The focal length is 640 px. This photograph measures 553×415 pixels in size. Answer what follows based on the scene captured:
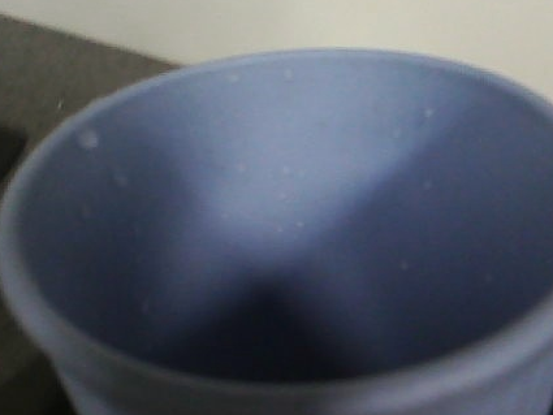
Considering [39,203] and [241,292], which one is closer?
[39,203]

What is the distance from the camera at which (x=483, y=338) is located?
10.8cm

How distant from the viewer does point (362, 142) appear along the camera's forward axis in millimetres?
125

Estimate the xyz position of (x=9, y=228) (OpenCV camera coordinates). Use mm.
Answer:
(-35, 3, 86)

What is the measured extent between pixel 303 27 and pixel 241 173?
27.1cm

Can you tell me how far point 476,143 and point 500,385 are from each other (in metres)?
0.056

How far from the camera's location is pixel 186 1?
37.5 cm

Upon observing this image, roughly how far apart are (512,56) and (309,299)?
0.976 feet

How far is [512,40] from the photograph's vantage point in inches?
14.86

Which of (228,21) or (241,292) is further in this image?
(228,21)

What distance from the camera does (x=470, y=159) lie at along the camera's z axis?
109 mm

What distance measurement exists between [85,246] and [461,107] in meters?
0.067

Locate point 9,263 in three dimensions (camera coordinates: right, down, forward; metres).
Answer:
(-0.032, 0.007, 0.080)

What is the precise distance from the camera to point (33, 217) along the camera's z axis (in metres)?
0.092

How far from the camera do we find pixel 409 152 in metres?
0.121

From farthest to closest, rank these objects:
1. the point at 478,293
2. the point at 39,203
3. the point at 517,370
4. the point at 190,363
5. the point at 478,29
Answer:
1. the point at 478,29
2. the point at 190,363
3. the point at 478,293
4. the point at 39,203
5. the point at 517,370

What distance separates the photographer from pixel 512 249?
10.2 centimetres

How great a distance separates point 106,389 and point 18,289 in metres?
0.018

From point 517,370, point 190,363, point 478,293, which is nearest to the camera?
point 517,370

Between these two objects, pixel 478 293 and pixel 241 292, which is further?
pixel 241 292

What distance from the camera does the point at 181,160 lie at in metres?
0.124

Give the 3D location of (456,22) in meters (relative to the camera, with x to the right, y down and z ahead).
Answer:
(0.107, -0.110, 0.371)

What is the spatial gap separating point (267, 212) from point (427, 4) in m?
0.274
